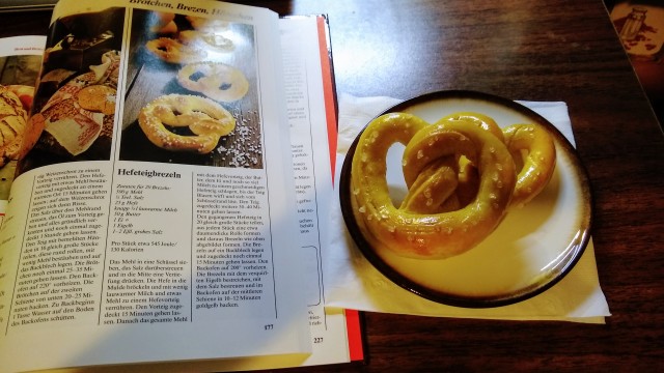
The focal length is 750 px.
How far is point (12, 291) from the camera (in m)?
0.48
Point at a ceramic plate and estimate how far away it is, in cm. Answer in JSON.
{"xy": [512, 242], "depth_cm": 50.8}
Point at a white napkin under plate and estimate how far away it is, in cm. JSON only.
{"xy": [399, 300], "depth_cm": 49.5}
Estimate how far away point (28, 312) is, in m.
0.48
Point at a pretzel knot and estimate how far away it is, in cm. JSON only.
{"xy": [446, 181], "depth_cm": 49.5}
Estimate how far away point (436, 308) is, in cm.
49.3
